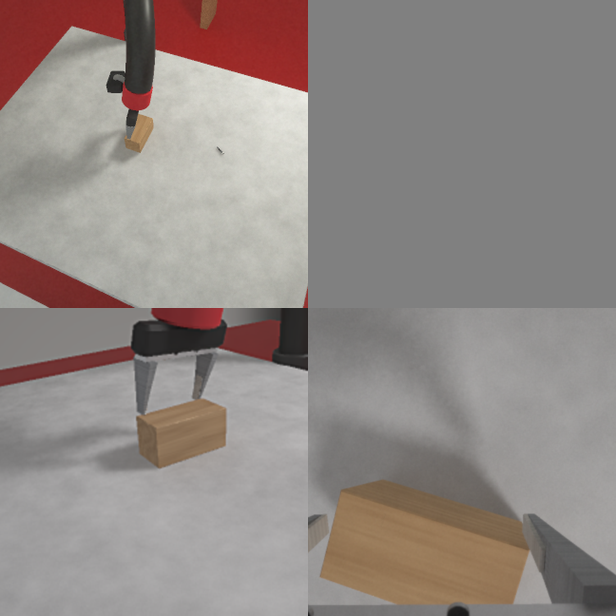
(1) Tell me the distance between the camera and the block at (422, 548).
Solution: Around 12.9 cm
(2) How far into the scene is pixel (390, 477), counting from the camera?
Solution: Around 18.1 cm
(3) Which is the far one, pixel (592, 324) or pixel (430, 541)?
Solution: Pixel (592, 324)
